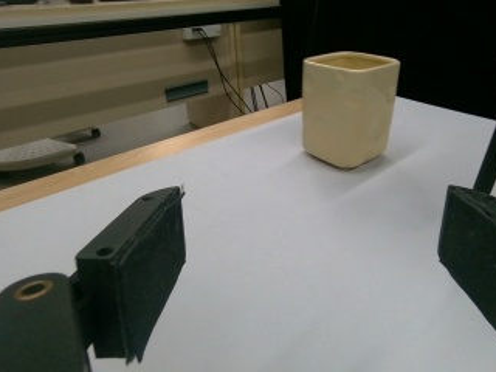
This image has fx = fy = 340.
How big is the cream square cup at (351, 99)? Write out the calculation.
True size ≈ 13.9 cm
Edges: (351, 51), (351, 168)
Size in pixels = 168 - 51 = 117 px
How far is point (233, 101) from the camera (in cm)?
167.3
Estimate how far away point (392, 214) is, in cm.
30.4
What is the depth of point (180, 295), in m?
0.23
